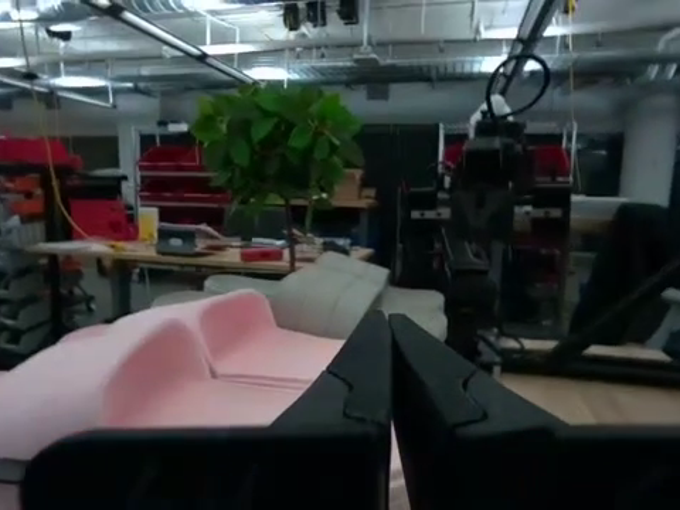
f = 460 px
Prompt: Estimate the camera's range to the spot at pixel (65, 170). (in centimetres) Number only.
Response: 324.1

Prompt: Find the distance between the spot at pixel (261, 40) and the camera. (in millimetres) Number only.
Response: 4861

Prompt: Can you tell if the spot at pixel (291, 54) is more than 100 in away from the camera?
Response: Yes

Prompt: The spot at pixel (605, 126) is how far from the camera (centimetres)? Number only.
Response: 468.9

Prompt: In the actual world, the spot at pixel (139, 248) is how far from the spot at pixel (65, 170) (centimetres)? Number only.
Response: 86.6

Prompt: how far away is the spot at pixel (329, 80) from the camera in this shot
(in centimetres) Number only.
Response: 511.5

